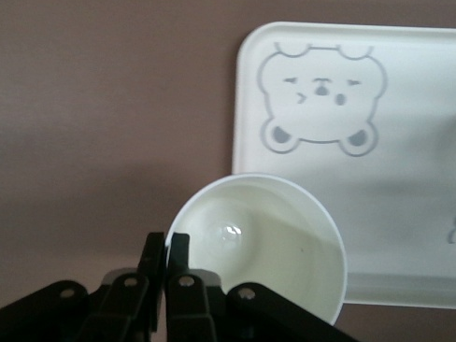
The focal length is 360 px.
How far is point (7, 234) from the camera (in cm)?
30.5
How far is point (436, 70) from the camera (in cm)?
29.0
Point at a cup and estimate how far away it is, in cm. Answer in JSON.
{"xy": [256, 228], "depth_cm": 22.4}
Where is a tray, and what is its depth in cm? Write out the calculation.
Pixel: (364, 114)
Endpoints: (356, 302), (367, 27)
Apparent size = sqrt((367 - 356)**2 + (302 - 27)**2) = 275 px
Physical size ~ 22.3 cm
Depth = focal length * physical size / apparent size = 360 * 22.3 / 275 = 29.2 cm
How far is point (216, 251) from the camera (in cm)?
22.7
